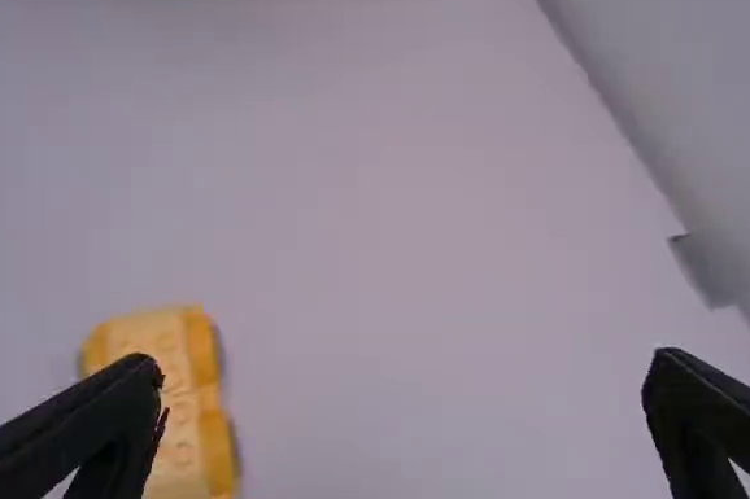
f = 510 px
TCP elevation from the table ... 19 cm
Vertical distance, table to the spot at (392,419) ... 0 cm
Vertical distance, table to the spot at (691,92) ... 6 cm
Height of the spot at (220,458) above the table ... 3 cm
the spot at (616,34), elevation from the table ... 4 cm
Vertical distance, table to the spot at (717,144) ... 5 cm
